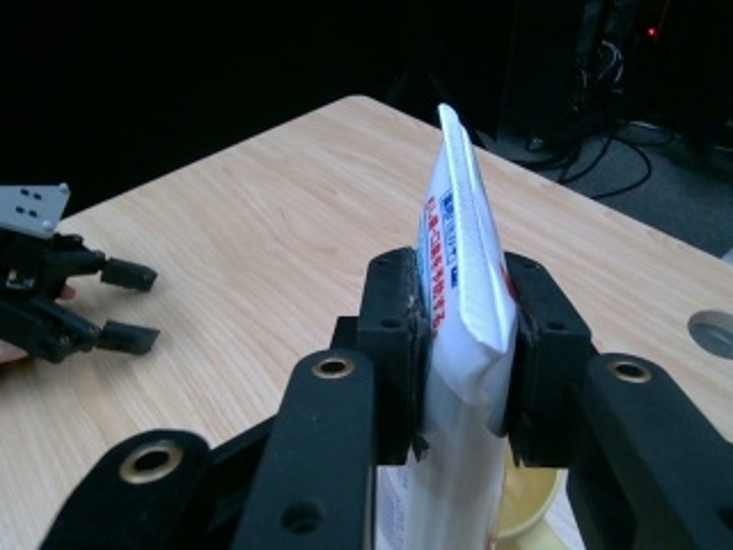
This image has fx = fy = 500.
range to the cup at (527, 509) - 20.1 centimetres
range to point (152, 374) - 39.7 centimetres
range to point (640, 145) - 172.5 centimetres
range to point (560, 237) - 46.1 centimetres
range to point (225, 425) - 35.8 centimetres
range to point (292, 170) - 58.6 centimetres
